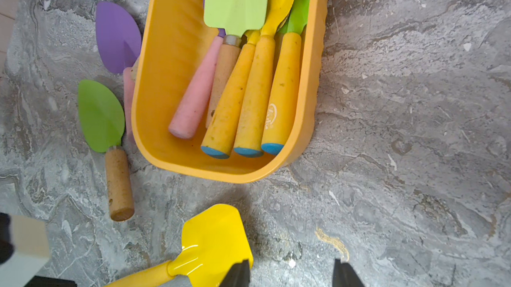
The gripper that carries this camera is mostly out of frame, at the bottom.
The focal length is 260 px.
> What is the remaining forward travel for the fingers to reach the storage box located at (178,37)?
8.2 in.
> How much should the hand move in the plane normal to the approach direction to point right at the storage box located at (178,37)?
4.6 in left and 1.9 in up.
